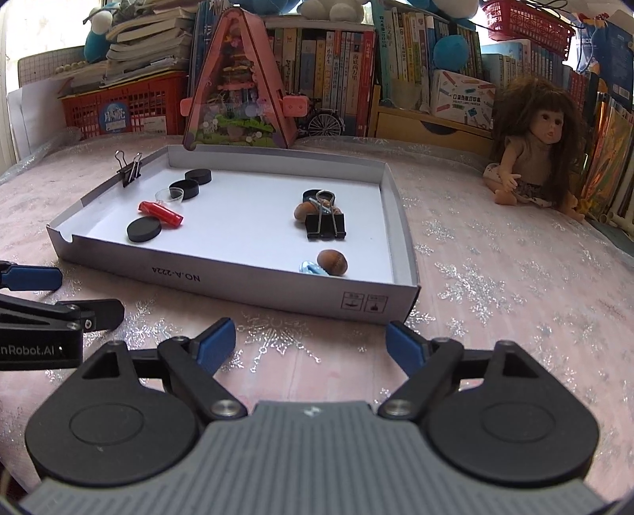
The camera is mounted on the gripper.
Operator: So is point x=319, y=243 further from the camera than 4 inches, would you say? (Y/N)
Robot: Y
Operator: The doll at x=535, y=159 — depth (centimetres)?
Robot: 38.3 centimetres, roughly.
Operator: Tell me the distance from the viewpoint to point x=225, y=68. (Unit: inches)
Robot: About 15.6 inches.
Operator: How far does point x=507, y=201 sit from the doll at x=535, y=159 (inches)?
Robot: The distance is about 4.4 inches.
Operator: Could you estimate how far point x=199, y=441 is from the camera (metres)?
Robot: About 0.045 metres from the camera.
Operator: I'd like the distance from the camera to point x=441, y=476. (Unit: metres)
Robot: 0.035 metres, roughly.
